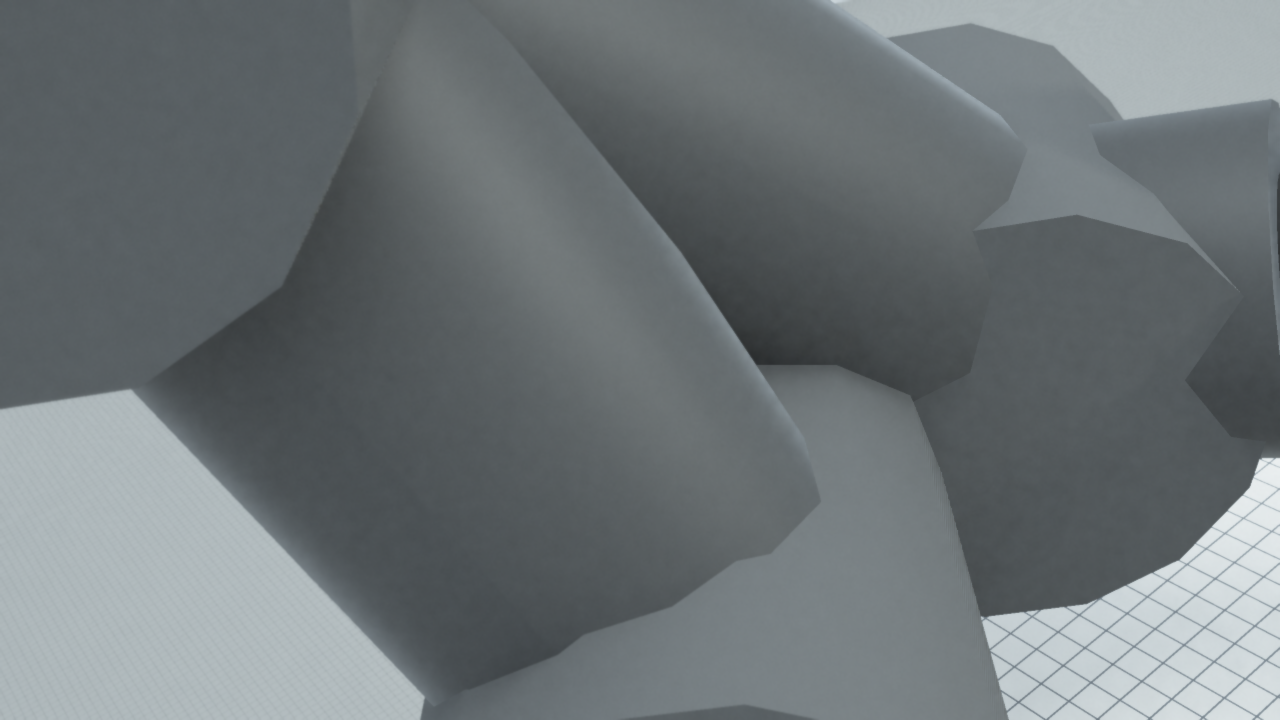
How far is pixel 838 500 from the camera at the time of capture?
0.23 metres

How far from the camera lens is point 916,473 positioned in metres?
0.26

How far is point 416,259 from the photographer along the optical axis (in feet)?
0.58

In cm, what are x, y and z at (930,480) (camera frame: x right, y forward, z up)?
(5.5, 26.3, -2.3)

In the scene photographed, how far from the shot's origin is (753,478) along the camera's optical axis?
21.6 cm

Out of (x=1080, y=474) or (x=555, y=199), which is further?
(x=1080, y=474)

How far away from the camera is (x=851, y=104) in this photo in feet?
0.79

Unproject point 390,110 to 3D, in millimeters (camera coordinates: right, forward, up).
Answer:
(-31, 172, 31)

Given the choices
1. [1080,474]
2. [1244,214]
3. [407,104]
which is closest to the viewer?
[407,104]

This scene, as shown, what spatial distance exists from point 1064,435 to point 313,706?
1.23 m

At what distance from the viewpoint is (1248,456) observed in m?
0.30

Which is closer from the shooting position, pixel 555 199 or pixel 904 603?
pixel 555 199

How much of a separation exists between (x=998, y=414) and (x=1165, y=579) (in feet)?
0.54

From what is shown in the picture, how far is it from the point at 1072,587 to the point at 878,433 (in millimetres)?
87

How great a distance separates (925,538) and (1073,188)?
84 mm

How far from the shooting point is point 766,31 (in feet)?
0.74

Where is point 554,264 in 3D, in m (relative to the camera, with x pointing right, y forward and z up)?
(-0.012, 0.188, 0.013)

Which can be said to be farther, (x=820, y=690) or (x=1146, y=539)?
(x=1146, y=539)

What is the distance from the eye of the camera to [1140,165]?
29.4 cm

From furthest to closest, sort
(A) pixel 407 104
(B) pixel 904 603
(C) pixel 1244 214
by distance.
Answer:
(C) pixel 1244 214 > (B) pixel 904 603 > (A) pixel 407 104

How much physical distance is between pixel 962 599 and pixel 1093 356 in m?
0.07

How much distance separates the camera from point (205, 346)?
0.587 ft

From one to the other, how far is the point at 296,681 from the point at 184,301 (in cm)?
136.4
